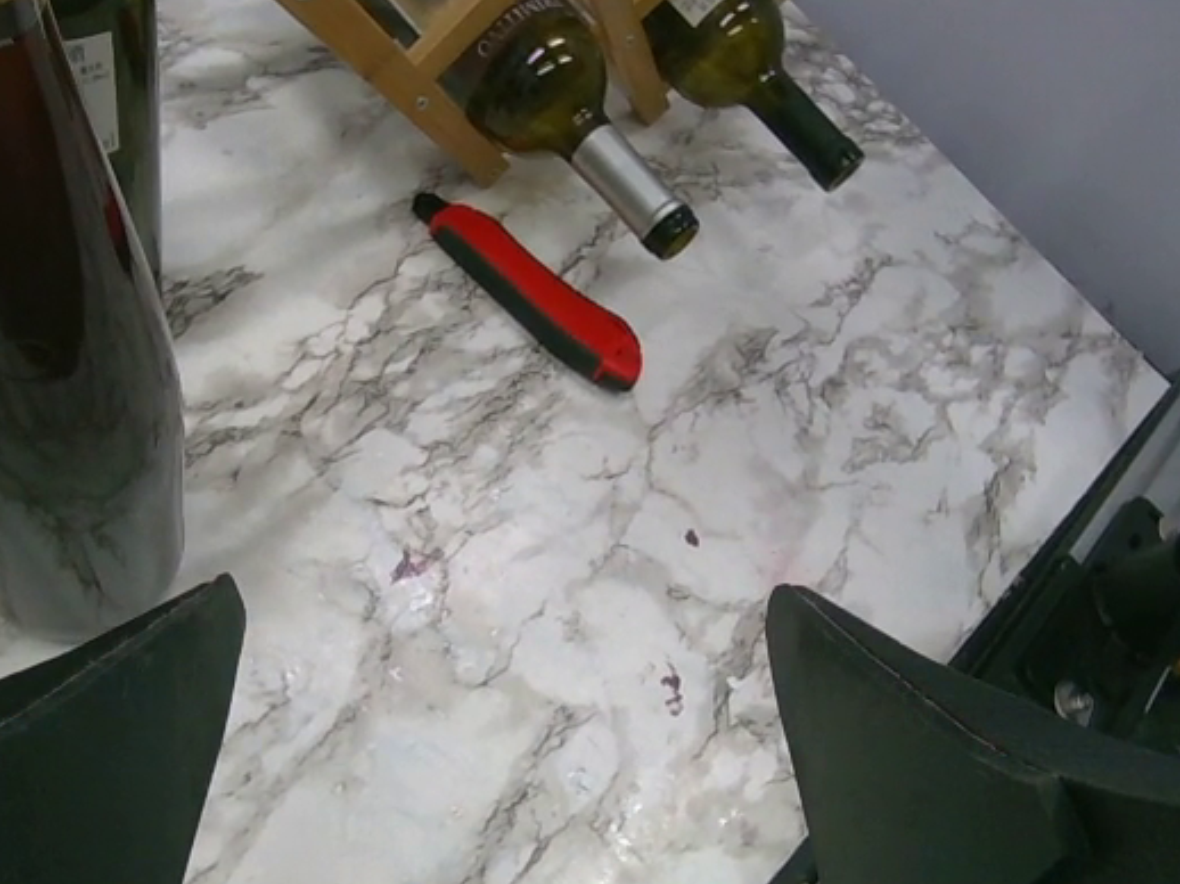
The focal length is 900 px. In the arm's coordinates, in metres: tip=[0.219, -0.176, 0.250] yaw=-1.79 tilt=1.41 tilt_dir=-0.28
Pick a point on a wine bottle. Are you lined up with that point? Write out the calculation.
Wine bottle: at (17, 326)
Spot straight below the gripper: (330, 835)
Offset right in the picture ≈ -0.099 m
Offset up in the picture ≈ 0.071 m
Picture right, in the arm's axes = (cos(yaw), sin(yaw)) = (cos(-1.79), sin(-1.79)) = (-0.217, -0.976)
Picture up, in the arm's axes = (-sin(yaw), cos(yaw)) = (0.976, -0.217)
Move = offset right · picture right + offset up · picture up = -0.099 · (-0.217, -0.976) + 0.071 · (0.976, -0.217) = (0.091, 0.081) m
Target = tip + move = (0.219, -0.176) + (0.091, 0.081) = (0.310, -0.095) m
Distance to move = √(0.091² + 0.081²) = 0.122 m
Lined up (within 0.02 m)? 0.122 ≥ 0.02, so no
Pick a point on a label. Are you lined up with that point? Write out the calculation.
Label: at (92, 53)
Spot straight below the gripper: (330, 835)
Offset right in the picture ≈ -0.111 m
Offset up in the picture ≈ 0.183 m
Picture right, in the arm's axes = (cos(yaw), sin(yaw)) = (cos(-1.79), sin(-1.79)) = (-0.217, -0.976)
Picture up, in the arm's axes = (-sin(yaw), cos(yaw)) = (0.976, -0.217)
Move = offset right · picture right + offset up · picture up = -0.111 · (-0.217, -0.976) + 0.183 · (0.976, -0.217) = (0.203, 0.069) m
Target = tip + move = (0.219, -0.176) + (0.203, 0.069) = (0.422, -0.107) m
Distance to move = √(0.203² + 0.069²) = 0.214 m
Lined up (within 0.02 m)? 0.214 ≥ 0.02, so no
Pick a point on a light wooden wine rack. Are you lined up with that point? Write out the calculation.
Light wooden wine rack: at (390, 76)
Spot straight below the gripper: (330, 835)
Offset right in the picture ≈ -0.022 m (measured parallel to the ground, though from here the point appears right of the landing spot)
Offset up in the picture ≈ 0.294 m
Picture right, in the arm's axes = (cos(yaw), sin(yaw)) = (cos(-1.79), sin(-1.79)) = (-0.217, -0.976)
Picture up, in the arm's axes = (-sin(yaw), cos(yaw)) = (0.976, -0.217)
Move = offset right · picture right + offset up · picture up = -0.022 · (-0.217, -0.976) + 0.294 · (0.976, -0.217) = (0.292, -0.042) m
Target = tip + move = (0.219, -0.176) + (0.292, -0.042) = (0.511, -0.218) m
Distance to move = √(0.292² + (-0.042)²) = 0.295 m
Lined up (within 0.02 m)? 0.295 ≥ 0.02, so no
